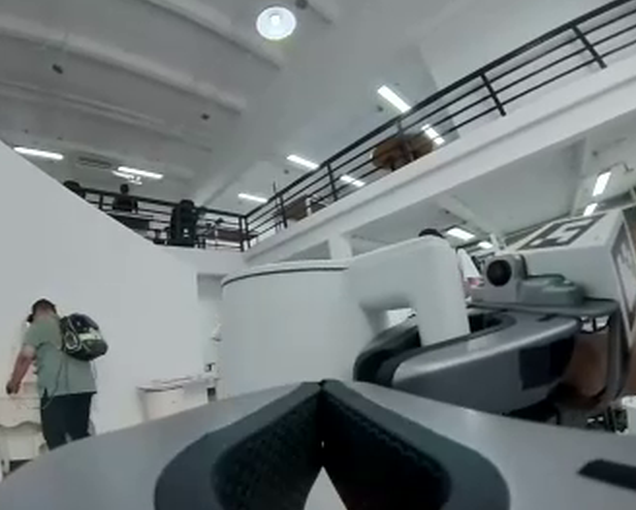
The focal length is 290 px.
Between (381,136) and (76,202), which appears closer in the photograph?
(76,202)

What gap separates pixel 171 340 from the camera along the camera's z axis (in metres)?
2.990

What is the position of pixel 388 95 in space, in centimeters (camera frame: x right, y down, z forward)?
(119.8, -271.3, 452.8)

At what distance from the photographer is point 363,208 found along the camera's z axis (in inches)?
152.23

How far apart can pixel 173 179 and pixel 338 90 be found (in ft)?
13.502

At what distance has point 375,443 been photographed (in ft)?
0.244

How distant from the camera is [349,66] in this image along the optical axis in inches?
164.12

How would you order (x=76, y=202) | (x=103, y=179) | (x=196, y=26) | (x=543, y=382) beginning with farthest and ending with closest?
(x=103, y=179) > (x=196, y=26) > (x=76, y=202) > (x=543, y=382)

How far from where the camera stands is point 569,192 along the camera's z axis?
411.1cm

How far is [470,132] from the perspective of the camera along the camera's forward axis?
111.20 inches

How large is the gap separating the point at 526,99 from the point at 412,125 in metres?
1.463

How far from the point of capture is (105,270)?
8.297 feet

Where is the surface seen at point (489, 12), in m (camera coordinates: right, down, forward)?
(2.193, -3.120, 2.761)

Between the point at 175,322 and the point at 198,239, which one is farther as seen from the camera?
the point at 198,239

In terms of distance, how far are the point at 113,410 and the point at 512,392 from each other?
10.193 ft

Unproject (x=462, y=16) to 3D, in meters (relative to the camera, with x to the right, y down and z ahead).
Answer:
(1.924, -3.202, 3.008)

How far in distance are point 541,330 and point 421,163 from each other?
11.463 ft

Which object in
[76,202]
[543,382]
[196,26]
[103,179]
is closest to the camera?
[543,382]

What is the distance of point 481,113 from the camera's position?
9.754 feet

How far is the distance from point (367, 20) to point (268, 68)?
1770mm

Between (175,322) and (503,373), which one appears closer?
(503,373)

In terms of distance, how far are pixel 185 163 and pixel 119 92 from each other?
211.4 cm

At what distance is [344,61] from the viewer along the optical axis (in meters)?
4.074
